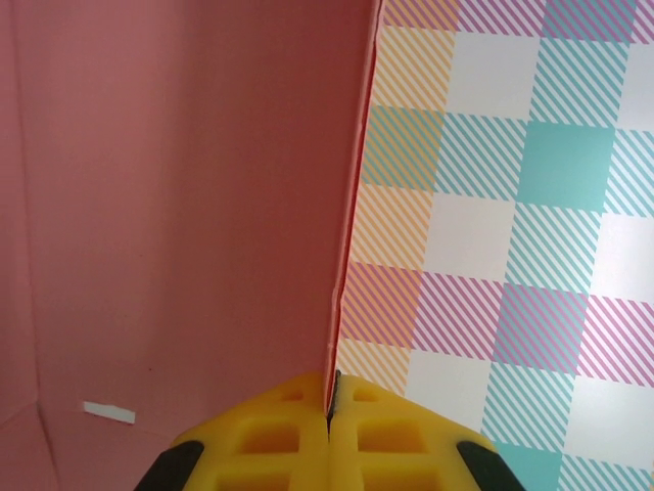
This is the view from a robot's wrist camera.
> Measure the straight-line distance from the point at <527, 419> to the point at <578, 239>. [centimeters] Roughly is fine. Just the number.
20
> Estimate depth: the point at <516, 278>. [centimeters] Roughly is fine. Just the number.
43
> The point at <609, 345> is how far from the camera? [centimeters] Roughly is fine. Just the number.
42
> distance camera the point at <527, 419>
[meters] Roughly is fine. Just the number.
0.44
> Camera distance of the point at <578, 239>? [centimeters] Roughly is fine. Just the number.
42
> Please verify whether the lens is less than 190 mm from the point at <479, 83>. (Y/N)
N
